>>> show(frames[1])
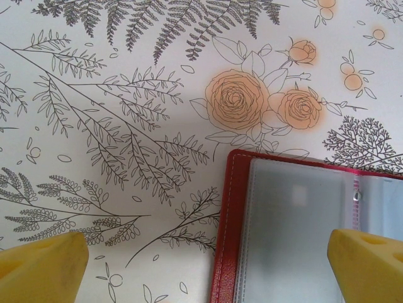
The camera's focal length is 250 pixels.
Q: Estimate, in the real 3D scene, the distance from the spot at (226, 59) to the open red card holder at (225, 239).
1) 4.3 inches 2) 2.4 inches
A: 1
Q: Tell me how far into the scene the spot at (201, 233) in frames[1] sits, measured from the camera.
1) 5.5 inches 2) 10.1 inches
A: 1
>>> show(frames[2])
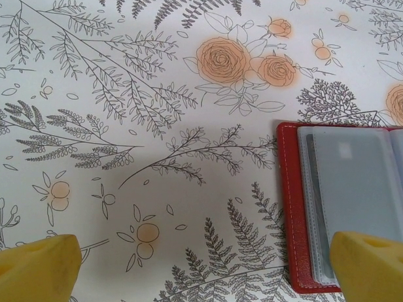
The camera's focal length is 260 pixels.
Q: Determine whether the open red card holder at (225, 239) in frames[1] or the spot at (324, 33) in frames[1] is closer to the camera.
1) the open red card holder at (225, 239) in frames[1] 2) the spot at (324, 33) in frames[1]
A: 1
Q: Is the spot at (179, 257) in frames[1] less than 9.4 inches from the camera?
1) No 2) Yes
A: 2
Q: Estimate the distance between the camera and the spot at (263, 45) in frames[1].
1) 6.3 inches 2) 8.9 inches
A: 1
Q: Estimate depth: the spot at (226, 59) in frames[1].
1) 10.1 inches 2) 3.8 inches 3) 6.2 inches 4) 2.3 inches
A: 3
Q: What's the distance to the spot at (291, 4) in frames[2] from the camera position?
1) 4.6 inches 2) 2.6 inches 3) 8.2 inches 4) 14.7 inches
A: 3
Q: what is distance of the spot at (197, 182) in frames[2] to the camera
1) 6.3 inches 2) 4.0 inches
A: 1
